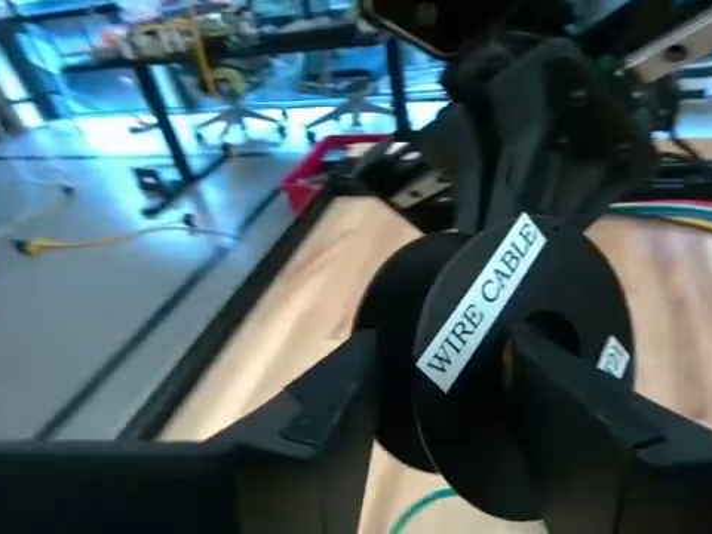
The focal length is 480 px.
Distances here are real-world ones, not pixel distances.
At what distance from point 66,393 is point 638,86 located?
187.2 centimetres

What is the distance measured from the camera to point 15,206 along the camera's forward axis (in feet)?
9.68

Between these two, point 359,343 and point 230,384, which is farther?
point 230,384

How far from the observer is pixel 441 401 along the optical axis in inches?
3.84

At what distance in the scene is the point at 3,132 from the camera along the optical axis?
414.7 cm

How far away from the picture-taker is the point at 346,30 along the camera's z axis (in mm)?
1692

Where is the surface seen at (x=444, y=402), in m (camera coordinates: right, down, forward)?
(0.018, 0.028, 0.098)

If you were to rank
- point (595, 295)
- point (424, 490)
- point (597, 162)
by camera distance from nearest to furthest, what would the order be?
1. point (595, 295)
2. point (597, 162)
3. point (424, 490)

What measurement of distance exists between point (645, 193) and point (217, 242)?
6.599 ft

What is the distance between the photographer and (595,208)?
14.8cm

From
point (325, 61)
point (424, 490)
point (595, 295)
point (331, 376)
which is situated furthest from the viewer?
point (325, 61)

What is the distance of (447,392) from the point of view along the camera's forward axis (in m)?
0.10

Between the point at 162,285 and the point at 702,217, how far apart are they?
1.97 meters

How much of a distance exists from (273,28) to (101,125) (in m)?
2.72

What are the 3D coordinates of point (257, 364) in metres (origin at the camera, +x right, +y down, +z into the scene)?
(-0.085, 0.085, 0.424)

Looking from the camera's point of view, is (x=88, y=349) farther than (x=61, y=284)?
No

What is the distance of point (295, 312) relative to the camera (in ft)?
1.55

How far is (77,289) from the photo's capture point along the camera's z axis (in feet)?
7.01

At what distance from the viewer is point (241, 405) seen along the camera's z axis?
38.9 cm

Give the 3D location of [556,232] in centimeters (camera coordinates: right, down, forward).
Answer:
(4.7, -0.8, 11.0)

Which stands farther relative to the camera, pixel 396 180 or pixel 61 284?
pixel 61 284

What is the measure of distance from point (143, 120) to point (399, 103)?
2442 mm

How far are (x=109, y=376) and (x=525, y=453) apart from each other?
1821mm
